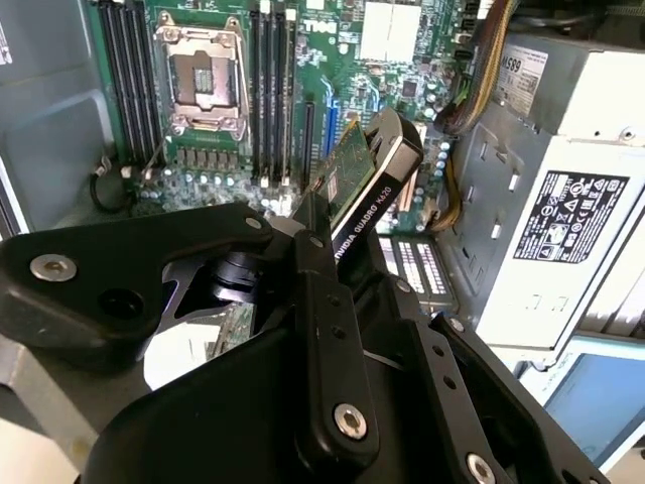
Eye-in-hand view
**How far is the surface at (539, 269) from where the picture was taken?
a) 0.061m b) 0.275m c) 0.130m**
b)

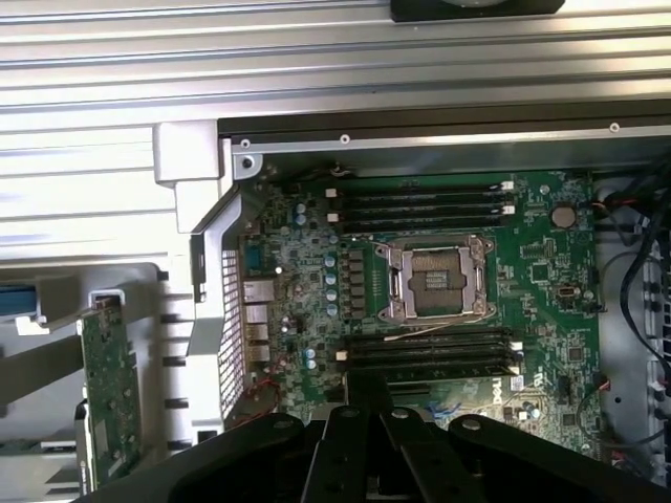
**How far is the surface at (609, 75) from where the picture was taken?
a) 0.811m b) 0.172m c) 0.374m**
c)

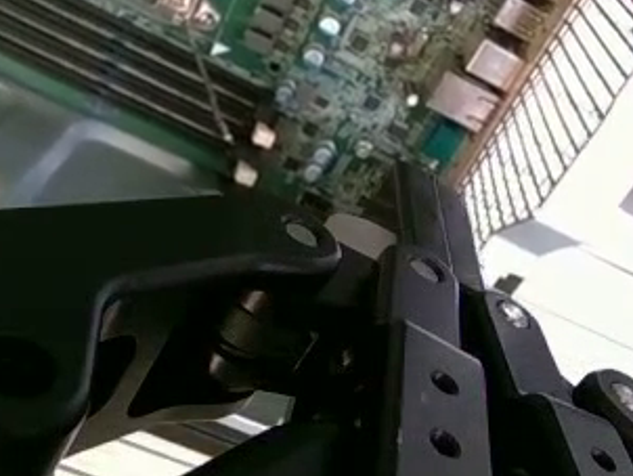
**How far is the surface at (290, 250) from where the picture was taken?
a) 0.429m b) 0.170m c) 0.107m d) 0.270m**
c)

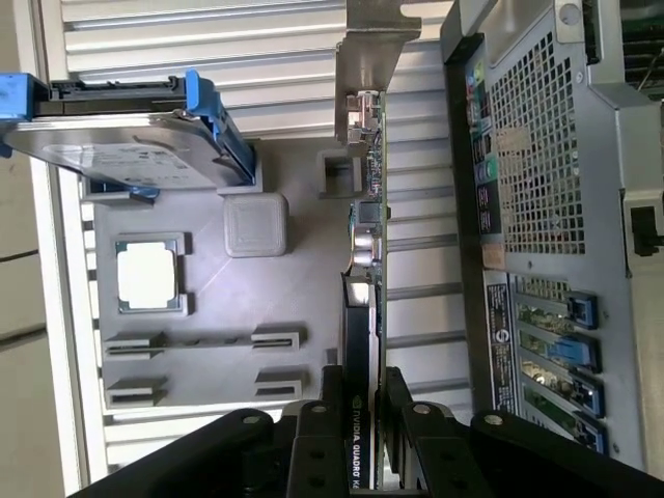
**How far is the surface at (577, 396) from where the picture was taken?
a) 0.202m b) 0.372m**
a)

